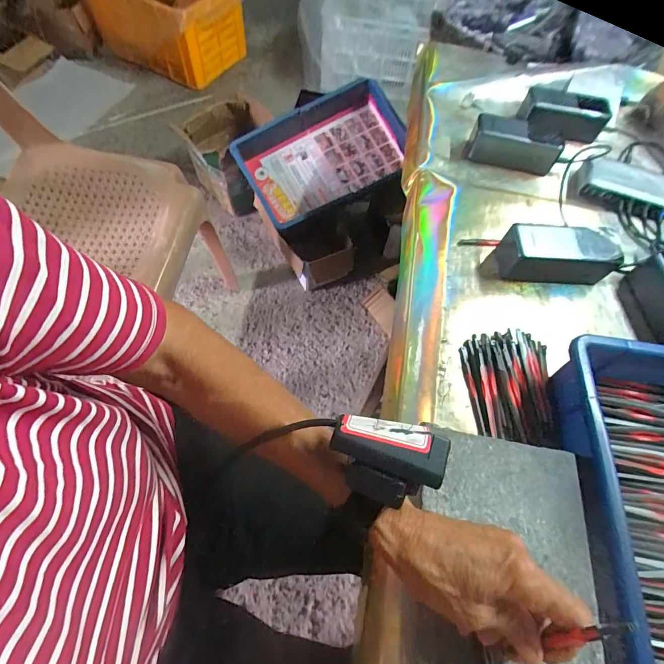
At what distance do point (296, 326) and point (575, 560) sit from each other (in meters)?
0.810

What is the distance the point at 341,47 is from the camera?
1.175m

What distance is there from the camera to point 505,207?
1.758 ft

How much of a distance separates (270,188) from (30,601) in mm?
1010

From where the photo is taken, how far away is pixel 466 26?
0.719 metres

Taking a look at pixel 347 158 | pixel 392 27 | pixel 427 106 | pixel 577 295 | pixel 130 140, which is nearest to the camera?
pixel 577 295

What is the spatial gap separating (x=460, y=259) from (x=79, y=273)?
0.417 metres

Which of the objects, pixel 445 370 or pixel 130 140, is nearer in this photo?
pixel 445 370

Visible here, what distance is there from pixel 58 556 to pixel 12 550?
27 mm

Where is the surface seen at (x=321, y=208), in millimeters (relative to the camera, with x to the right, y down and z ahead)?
(-26, -310, 965)

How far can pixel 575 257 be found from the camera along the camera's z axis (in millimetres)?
445

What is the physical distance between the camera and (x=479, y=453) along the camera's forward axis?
333 mm

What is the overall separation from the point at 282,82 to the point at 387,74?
14.92 inches

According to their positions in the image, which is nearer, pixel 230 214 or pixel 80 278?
pixel 80 278

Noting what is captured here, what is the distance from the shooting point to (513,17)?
70.5 centimetres

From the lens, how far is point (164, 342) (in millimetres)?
256

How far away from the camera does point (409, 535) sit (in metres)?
0.232

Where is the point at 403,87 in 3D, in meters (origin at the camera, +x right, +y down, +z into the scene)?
(0.264, -0.906, 1.419)

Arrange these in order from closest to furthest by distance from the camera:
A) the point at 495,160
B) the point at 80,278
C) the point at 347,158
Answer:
the point at 80,278, the point at 495,160, the point at 347,158

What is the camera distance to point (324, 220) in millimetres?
987

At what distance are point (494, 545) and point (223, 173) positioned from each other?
3.412 ft

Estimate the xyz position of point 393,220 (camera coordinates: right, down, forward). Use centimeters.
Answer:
(16.4, -29.7, 102.6)
